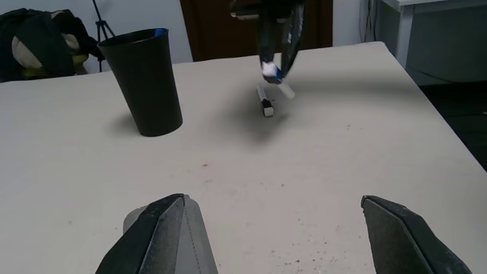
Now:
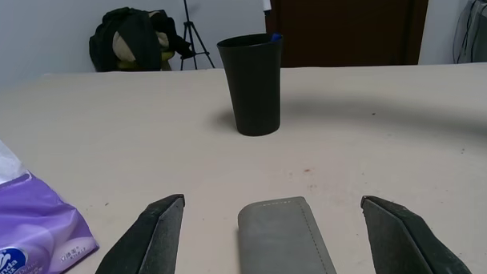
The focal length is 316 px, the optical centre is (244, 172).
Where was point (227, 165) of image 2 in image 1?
[125, 171]
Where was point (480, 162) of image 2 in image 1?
[362, 135]
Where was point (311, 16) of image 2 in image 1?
[227, 7]
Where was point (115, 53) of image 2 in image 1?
[17, 60]
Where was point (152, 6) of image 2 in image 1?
[56, 5]
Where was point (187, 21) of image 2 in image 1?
[99, 20]
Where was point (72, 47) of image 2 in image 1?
out of view
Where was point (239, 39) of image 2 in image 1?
[126, 37]
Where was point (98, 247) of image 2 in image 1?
out of view
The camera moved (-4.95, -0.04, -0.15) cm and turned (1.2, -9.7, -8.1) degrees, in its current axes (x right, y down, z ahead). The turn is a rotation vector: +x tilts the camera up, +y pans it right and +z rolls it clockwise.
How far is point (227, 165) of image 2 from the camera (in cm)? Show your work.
Match in image 1: (125, 171)
Lens distortion: small
Corrected for the turn = (125, 171) rotated by (-1.2, 9.7, 8.1) degrees = (184, 165)
Disparity in x = 184 − 227 = -43 px
Pixels from centre = 184 − 244 = -60 px
Depth = (focal length × move right − pixels from centre × move ahead) / disparity = (316 × (-4.95) − (-60) × (-0.15)) / (-43) = (-1564.2 − 9) / (-43) = -1573.2 / (-43) = 36.6 cm
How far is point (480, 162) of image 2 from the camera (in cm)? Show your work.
Match in image 1: (362, 135)
Lens distortion: small
Corrected for the turn = (362, 135) rotated by (-1.2, 9.7, 8.1) degrees = (431, 161)
Disparity in x = 431 − 480 = -49 px
Pixels from centre = 431 − 244 = 187 px
Depth = (focal length × move right − pixels from centre × move ahead) / disparity = (316 × (-4.95) − 187 × (-0.15)) / (-49) = (-1564.2 − (-28.05)) / (-49) = -1536.15 / (-49) = 31.4 cm
